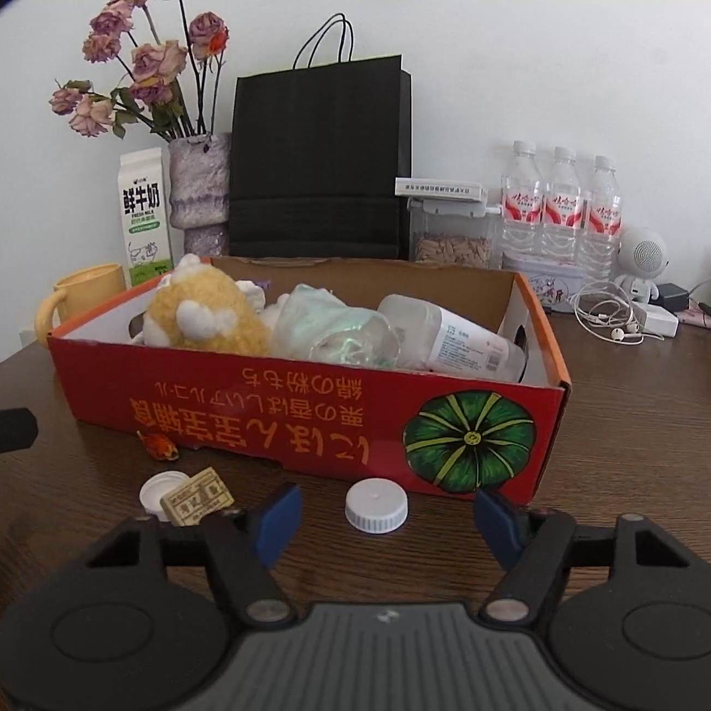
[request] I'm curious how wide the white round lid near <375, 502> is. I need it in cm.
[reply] 2.8 centimetres
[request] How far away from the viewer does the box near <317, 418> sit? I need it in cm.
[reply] 18.7 centimetres
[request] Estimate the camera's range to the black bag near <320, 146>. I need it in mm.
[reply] 459 millimetres
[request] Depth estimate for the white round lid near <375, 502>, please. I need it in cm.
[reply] 18.4 centimetres
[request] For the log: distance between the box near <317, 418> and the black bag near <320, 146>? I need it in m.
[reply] 0.436 metres
